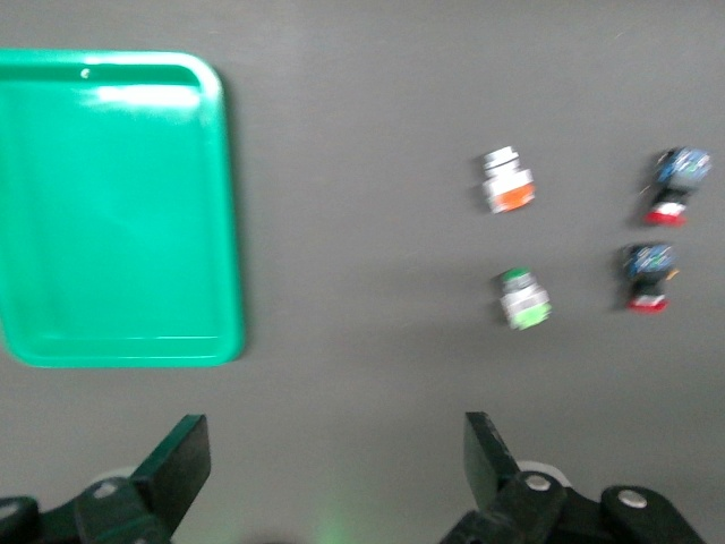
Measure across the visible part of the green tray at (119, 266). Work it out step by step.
True size ≈ 33.4 cm
Edge pixels: (122, 52), (122, 366)
Apparent size = 366 - 52 = 314 px
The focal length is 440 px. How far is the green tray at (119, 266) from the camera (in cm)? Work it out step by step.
Depth = focal length × true size / apparent size = 440 × 33.4 / 314 = 46.8 cm
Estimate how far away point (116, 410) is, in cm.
55.0
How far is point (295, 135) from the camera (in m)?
0.466
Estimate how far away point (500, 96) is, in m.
0.460
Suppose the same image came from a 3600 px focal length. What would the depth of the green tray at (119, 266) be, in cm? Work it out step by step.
Depth = focal length × true size / apparent size = 3600 × 33.4 / 314 = 382.9 cm
